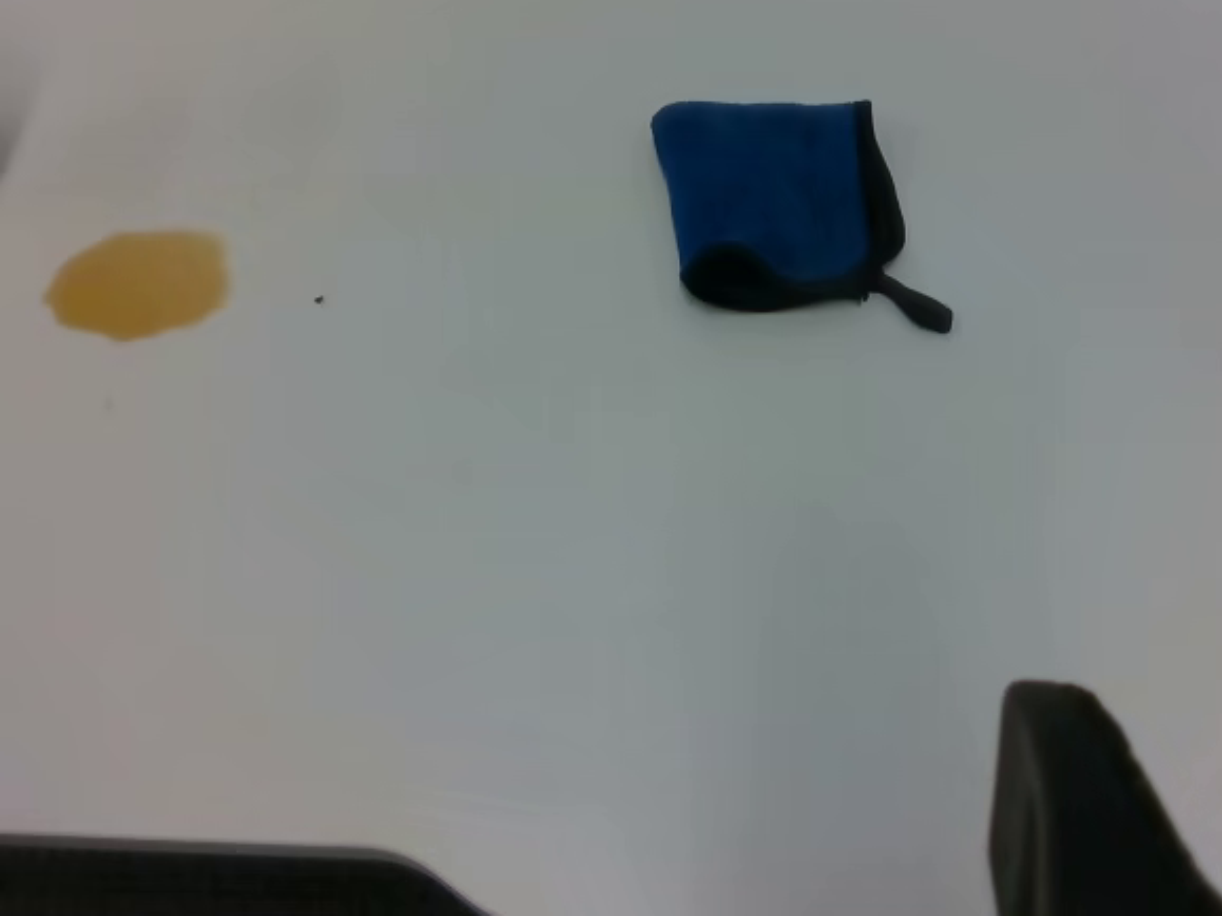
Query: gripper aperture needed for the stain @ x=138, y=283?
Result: About 8.1 centimetres.
